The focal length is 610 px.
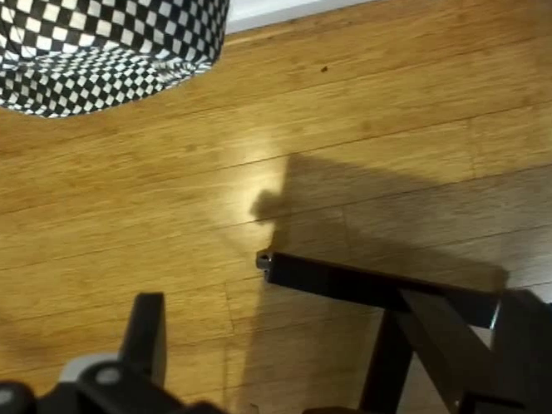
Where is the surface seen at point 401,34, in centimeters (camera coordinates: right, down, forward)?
(28.5, -39.8, 147.8)

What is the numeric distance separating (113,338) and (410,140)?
89.3cm

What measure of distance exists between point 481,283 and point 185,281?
0.741 meters

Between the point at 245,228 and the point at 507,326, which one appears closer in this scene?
the point at 507,326

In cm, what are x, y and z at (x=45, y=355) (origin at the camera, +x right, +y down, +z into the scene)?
(-60.4, 38.9, 152.8)

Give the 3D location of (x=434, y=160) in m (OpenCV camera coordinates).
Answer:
(0.376, -0.111, 1.524)

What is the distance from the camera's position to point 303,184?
151.1 centimetres

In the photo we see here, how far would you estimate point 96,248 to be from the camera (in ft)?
4.900

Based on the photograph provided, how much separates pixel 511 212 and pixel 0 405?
1.574 metres

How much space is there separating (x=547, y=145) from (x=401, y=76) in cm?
37.9

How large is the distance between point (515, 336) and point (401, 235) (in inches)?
55.77

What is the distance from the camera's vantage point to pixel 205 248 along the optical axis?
1.518 meters

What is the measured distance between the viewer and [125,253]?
1502 mm

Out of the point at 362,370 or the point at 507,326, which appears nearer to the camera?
the point at 507,326

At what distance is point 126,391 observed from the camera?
0.346 feet

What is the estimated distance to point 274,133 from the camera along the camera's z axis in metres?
1.491

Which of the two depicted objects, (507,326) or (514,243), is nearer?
(507,326)

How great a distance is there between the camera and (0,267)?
1481 mm

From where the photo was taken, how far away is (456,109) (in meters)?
1.507

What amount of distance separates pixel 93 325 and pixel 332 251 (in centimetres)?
63.9

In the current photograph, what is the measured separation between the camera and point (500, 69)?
4.893ft
